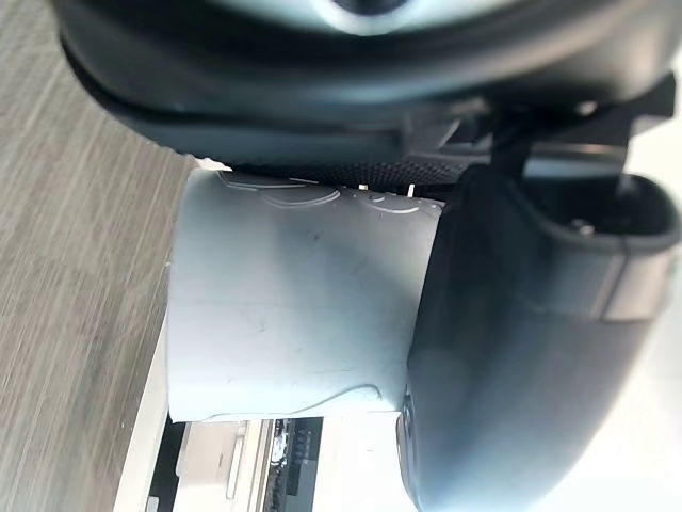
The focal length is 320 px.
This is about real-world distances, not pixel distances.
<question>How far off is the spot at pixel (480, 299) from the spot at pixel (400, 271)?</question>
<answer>about 2.5 cm</answer>
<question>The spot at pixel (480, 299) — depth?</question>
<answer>about 4.9 cm</answer>
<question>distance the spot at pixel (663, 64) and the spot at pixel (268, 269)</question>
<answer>about 7.0 cm</answer>
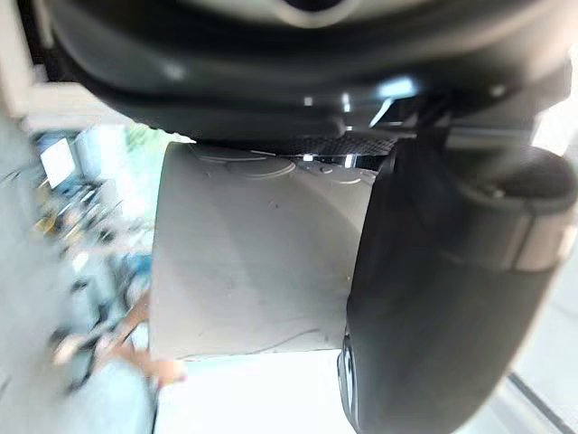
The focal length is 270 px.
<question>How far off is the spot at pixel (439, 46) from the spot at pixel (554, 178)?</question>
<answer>about 2.7 cm</answer>
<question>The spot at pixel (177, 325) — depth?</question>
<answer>about 6.8 cm</answer>
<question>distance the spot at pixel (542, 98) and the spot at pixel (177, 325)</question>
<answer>about 8.8 cm</answer>
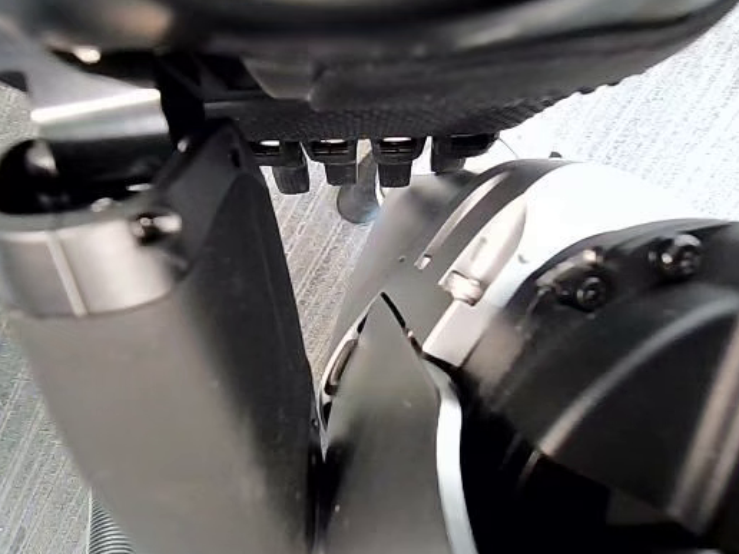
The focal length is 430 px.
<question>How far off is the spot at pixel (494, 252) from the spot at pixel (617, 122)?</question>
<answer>about 62.5 cm</answer>
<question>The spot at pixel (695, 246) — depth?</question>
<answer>about 8.7 cm</answer>
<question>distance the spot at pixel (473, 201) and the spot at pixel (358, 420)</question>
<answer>about 6.7 cm</answer>
